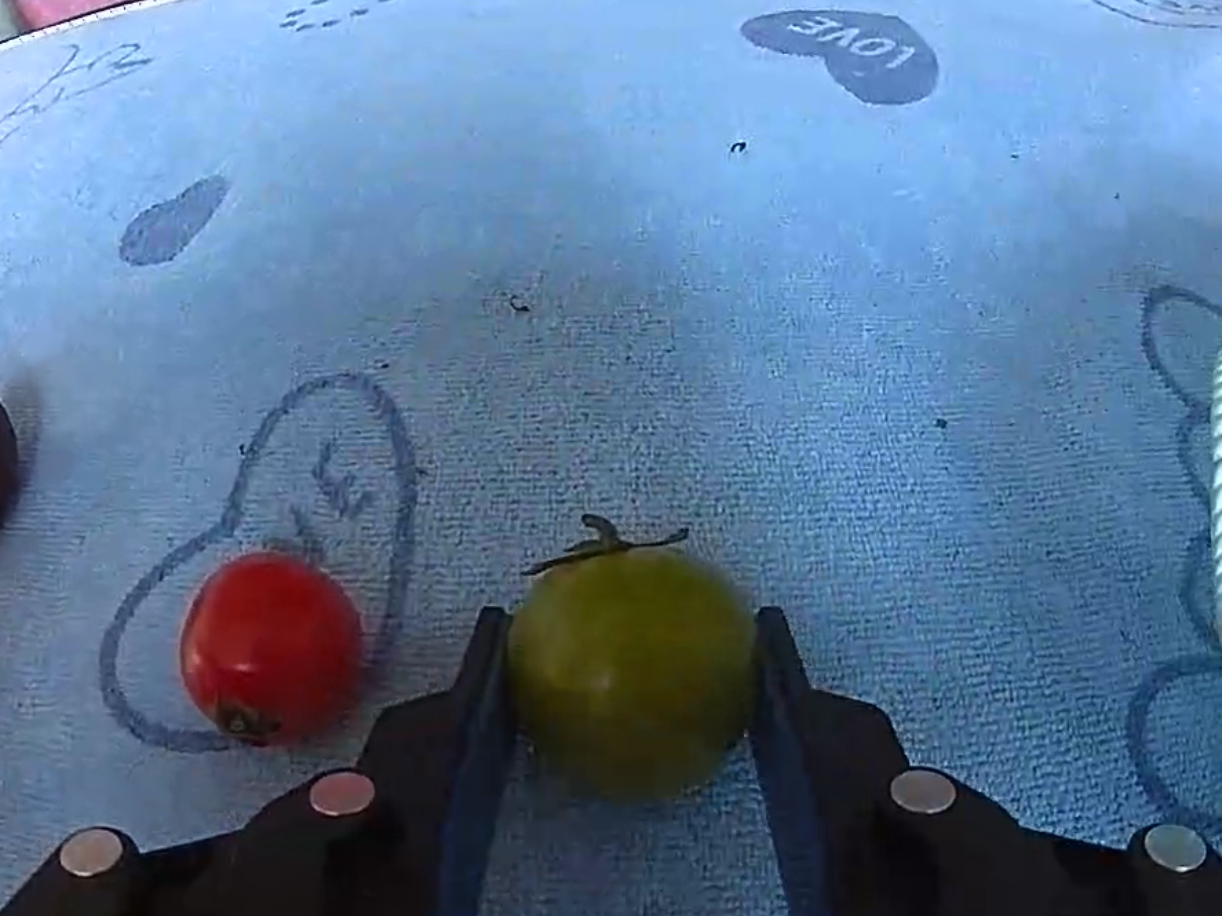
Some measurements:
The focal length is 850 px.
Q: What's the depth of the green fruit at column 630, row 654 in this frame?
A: I'd say 3.9 inches.
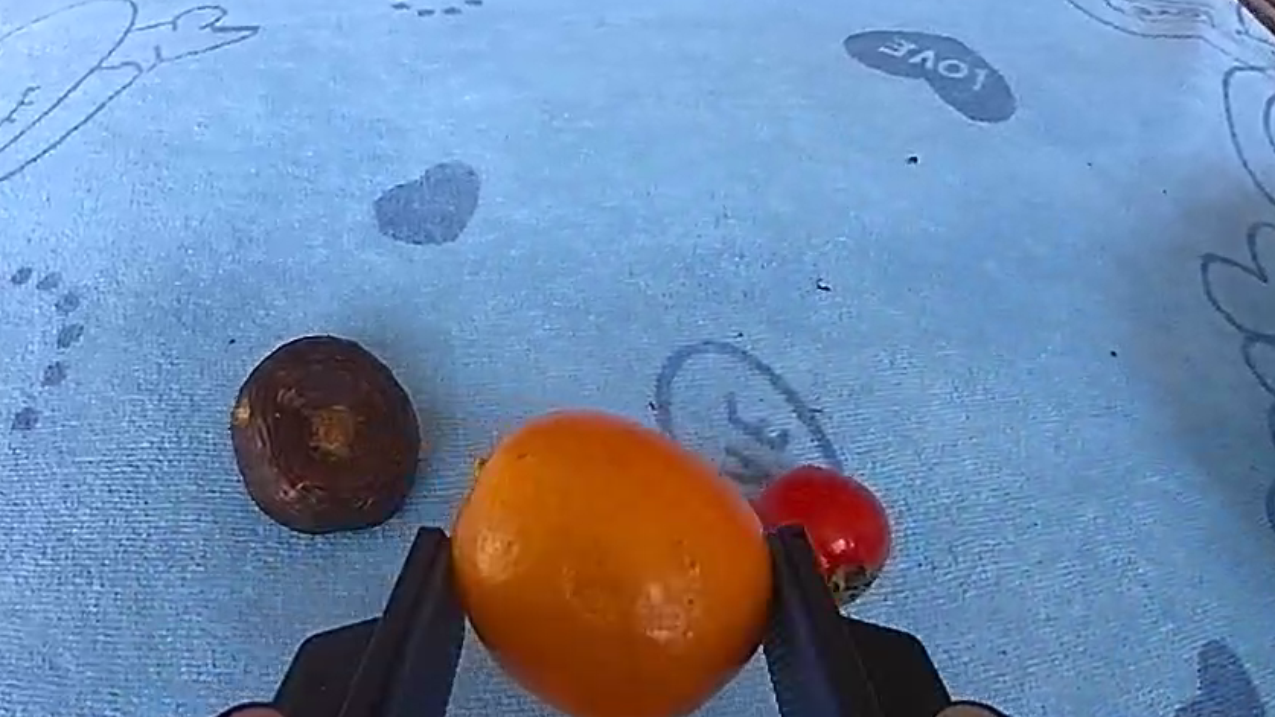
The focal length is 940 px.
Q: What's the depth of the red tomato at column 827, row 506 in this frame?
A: I'd say 7.0 inches.
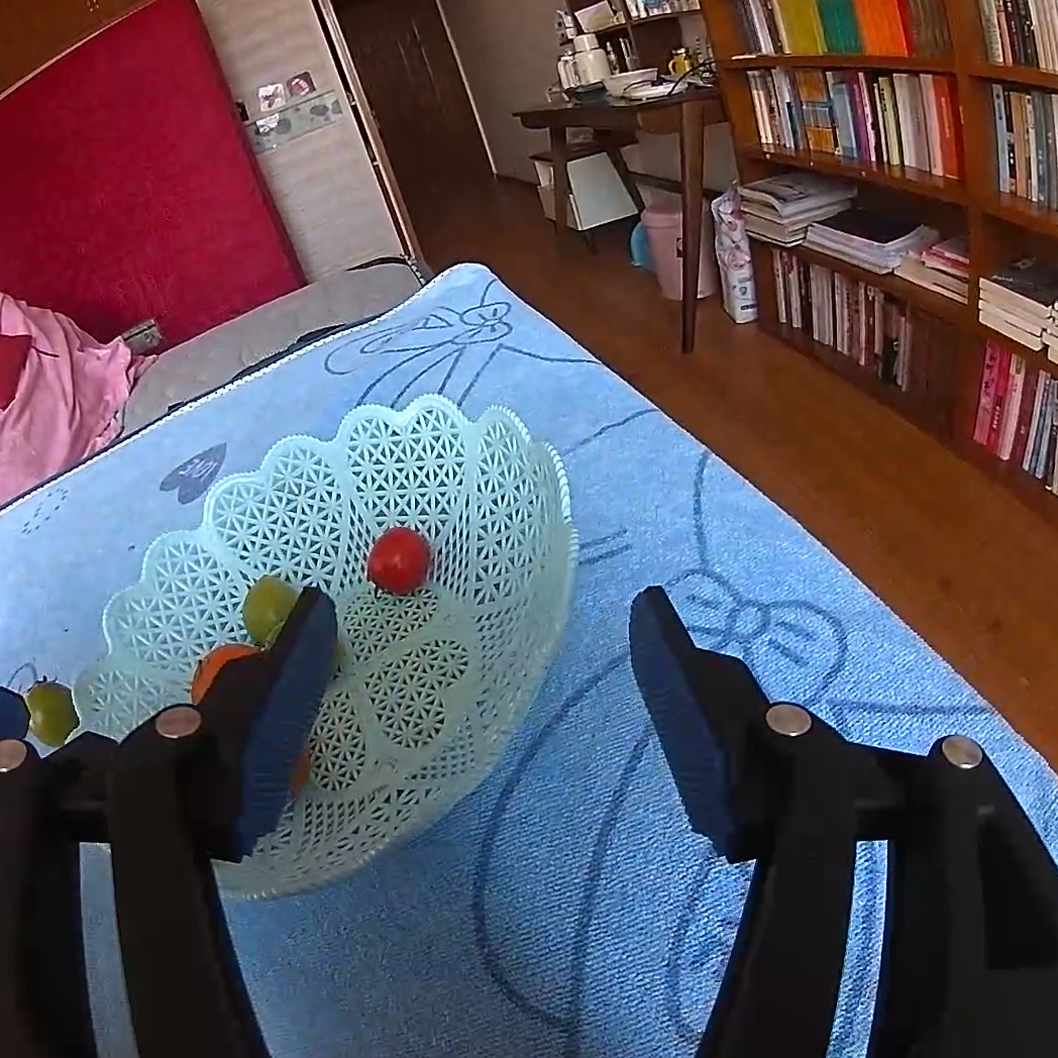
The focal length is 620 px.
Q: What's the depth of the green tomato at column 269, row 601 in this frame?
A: I'd say 10.0 inches.
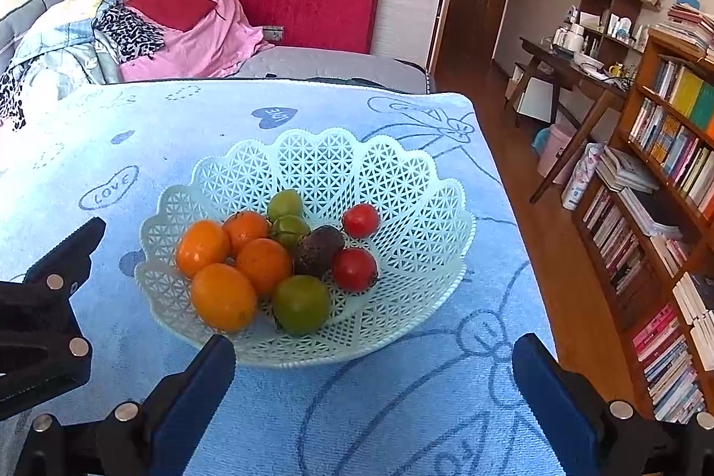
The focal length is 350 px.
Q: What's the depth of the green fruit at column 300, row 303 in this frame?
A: I'd say 7.5 inches.
